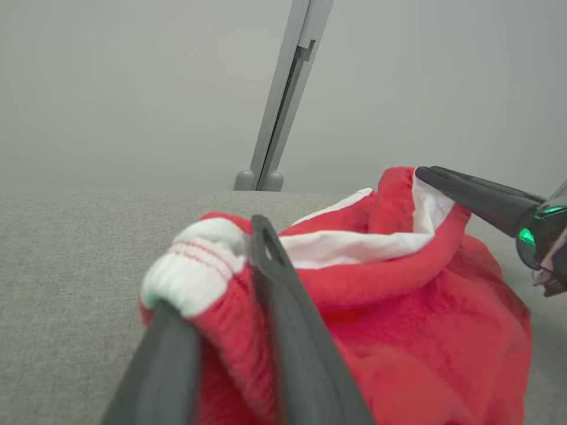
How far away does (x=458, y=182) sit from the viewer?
0.239m

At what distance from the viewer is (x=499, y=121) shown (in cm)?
79.1

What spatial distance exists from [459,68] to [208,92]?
533mm

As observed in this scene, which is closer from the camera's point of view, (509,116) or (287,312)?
(287,312)

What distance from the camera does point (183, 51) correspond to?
43.1 cm

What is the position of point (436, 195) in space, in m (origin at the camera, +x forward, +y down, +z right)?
(0.249, -0.014, 0.122)

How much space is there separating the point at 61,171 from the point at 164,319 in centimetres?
55.5

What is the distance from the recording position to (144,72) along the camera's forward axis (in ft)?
1.401

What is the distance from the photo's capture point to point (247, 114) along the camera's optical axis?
0.534 m

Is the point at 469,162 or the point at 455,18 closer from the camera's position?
the point at 455,18

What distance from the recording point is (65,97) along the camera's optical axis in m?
0.403

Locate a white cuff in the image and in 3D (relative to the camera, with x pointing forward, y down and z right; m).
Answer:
(193,266), at (0.068, 0.013, -0.022)

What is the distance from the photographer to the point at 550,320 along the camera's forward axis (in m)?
0.263

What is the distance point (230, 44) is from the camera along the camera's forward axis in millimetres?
452

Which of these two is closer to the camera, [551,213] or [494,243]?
[551,213]

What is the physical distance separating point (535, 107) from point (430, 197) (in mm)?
822

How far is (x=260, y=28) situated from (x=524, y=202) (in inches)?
16.88

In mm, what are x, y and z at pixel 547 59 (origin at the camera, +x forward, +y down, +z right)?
(717, -360, 618)
